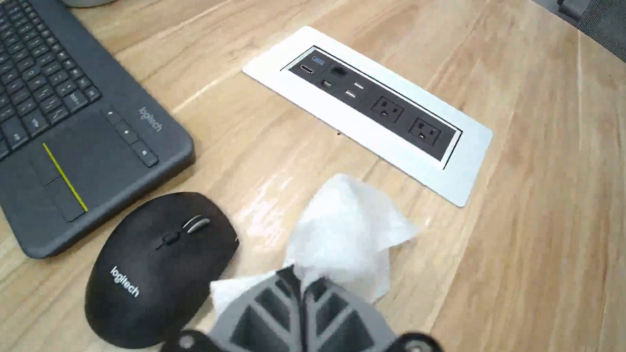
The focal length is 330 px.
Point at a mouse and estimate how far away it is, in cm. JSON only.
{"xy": [159, 270], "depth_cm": 17.5}
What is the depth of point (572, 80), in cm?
44.7
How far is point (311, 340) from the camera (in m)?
0.078
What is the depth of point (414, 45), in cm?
40.5
